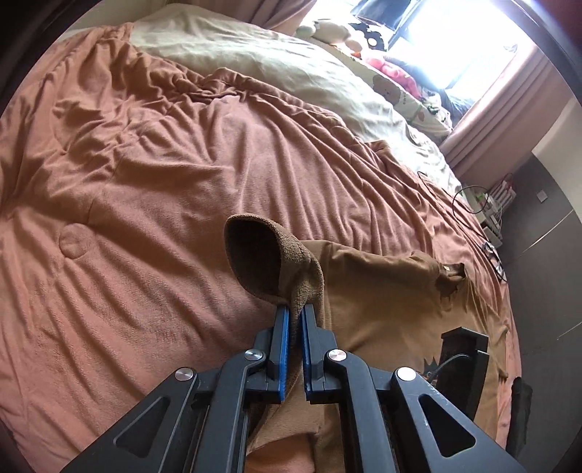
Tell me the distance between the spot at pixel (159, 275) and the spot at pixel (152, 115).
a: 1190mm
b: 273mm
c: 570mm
b
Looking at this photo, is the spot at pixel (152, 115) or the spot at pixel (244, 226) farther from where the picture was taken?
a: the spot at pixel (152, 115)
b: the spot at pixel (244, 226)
a
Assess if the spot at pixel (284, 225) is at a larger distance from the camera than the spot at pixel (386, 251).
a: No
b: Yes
a
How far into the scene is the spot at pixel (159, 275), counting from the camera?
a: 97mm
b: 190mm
b
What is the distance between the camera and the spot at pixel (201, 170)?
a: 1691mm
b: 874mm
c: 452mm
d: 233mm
d
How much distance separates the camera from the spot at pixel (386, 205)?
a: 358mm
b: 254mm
a
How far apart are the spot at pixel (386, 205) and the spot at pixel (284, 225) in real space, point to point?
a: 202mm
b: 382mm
a
